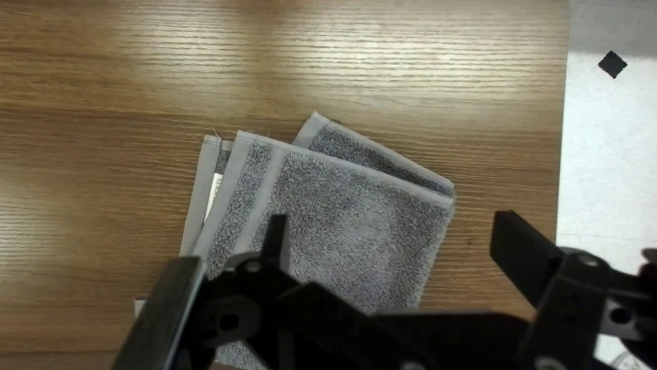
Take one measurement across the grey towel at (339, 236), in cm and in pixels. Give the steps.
Actual size: about 17.5 cm
Endpoints: (215, 201), (432, 263)
Apparent size = sqrt((432 - 215)^2 + (263 - 201)^2) = 226 px
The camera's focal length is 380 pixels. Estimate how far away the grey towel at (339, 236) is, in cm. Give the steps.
Depth = focal length * actual size / apparent size = 380 * 17.5 / 226 = 29.4 cm
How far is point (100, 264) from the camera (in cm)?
30.0
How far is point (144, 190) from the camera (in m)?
0.30
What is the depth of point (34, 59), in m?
0.29
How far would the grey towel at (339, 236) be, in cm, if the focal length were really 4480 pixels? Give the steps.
Depth = focal length * actual size / apparent size = 4480 * 17.5 / 226 = 346.9 cm
